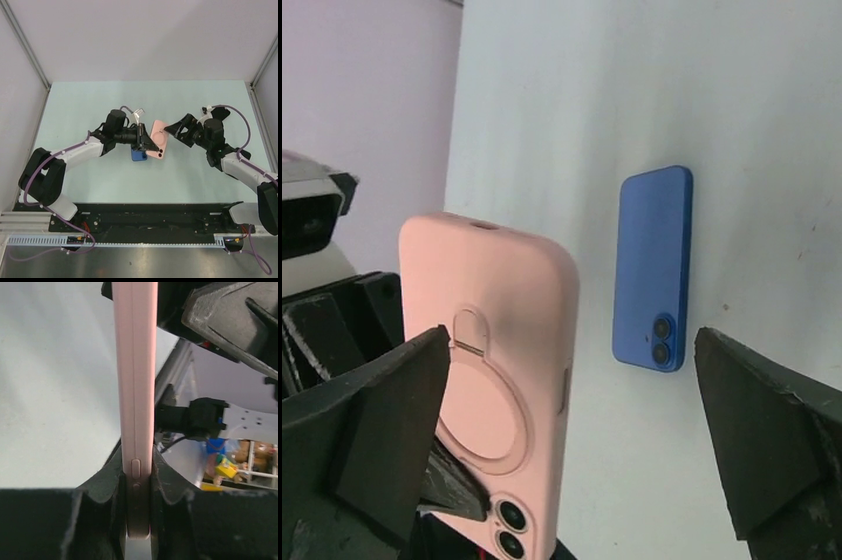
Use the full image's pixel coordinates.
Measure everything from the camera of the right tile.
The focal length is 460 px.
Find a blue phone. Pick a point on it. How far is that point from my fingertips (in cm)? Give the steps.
Where the fingertips would meet: pixel (571, 336), depth ~ 14.9 cm
Blue phone: pixel (656, 270), depth ~ 33.6 cm
Ahead = object depth - fingertip depth = 33.6 - 14.9 = 18.7 cm
Right of the fingertips ~ 6.0 cm
Down from the fingertips ~ -2.7 cm
Total distance = sqrt(ahead**2 + right**2 + down**2) = sqrt(18.7**2 + 6.0**2 + (-2.7)**2) = 19.8 cm
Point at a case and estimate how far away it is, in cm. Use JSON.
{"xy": [489, 350], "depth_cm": 16.6}
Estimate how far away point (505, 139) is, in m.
0.574
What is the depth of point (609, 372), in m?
0.384
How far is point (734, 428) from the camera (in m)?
0.109
